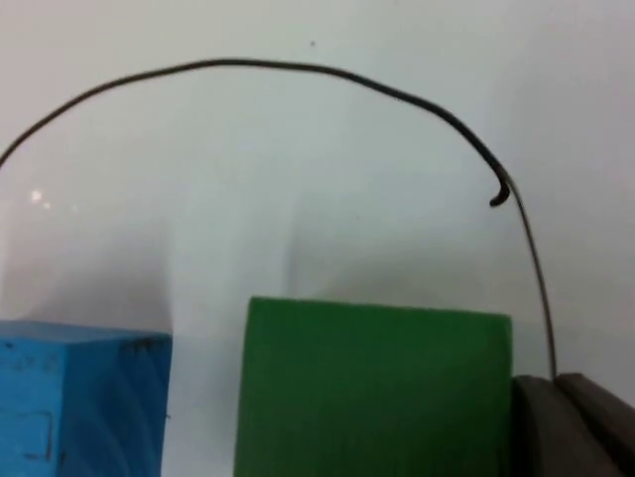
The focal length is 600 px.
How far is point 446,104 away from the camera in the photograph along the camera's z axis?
167mm

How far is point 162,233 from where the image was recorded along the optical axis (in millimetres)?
178

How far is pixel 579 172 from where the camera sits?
0.520ft

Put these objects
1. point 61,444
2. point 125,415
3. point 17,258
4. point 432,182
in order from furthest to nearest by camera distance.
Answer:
point 17,258, point 432,182, point 125,415, point 61,444

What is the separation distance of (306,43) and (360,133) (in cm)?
3.2

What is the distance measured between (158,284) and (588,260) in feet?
0.386

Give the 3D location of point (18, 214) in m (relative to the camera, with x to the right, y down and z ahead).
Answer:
(-0.091, -0.013, 0.187)

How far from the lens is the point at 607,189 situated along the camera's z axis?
157mm

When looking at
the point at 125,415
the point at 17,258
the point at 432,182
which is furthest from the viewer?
the point at 17,258

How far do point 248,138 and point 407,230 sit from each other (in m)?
0.054

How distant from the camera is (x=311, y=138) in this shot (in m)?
0.173

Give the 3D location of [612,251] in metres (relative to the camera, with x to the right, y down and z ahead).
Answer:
(0.075, -0.001, 0.155)

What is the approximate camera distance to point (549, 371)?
0.154 meters

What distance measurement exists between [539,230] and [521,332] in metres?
0.027

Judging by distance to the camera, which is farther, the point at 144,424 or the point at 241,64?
the point at 241,64

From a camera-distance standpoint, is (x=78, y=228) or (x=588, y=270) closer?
(x=588, y=270)

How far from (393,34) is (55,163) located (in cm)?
10.9

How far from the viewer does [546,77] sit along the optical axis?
0.163m

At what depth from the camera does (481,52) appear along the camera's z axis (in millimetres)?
167

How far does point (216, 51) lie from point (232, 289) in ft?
0.235

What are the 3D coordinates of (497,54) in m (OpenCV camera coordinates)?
(0.049, -0.055, 0.166)

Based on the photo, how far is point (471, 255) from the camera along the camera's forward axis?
16.1cm

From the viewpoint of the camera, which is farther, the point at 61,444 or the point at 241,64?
the point at 241,64
